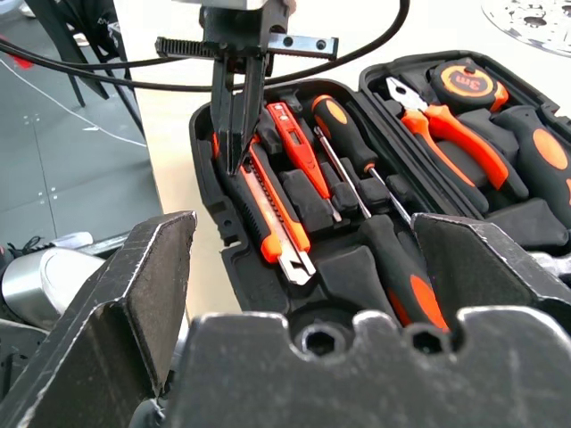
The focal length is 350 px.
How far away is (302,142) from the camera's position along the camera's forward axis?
0.269m

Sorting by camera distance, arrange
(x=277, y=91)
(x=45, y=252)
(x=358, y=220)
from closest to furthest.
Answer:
1. (x=358, y=220)
2. (x=277, y=91)
3. (x=45, y=252)

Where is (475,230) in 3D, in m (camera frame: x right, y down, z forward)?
(0.040, 0.004, 0.073)

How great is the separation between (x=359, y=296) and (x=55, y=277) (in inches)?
11.98

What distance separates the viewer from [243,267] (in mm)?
205

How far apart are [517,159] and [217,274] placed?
0.229 meters

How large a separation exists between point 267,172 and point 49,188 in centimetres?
137.2

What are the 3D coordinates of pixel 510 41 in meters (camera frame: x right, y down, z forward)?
(0.258, -0.193, 0.402)

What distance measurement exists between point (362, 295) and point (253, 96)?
0.135m

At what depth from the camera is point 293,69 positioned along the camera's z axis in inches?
14.16

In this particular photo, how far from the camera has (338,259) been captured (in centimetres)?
20.9

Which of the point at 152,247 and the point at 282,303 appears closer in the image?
the point at 152,247

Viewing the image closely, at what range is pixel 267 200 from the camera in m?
0.231

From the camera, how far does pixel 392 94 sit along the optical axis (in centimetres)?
30.1

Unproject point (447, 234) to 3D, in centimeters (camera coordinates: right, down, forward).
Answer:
(3.8, 0.6, 8.3)

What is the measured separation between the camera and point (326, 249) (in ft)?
0.741

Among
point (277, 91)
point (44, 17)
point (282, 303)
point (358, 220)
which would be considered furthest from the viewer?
point (44, 17)

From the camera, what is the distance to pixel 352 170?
0.256 metres

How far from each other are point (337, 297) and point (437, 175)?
0.371ft

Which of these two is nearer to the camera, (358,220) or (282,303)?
(282,303)

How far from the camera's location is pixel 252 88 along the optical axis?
0.217m

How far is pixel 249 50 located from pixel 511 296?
0.607 ft

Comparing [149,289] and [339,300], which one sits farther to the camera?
[339,300]
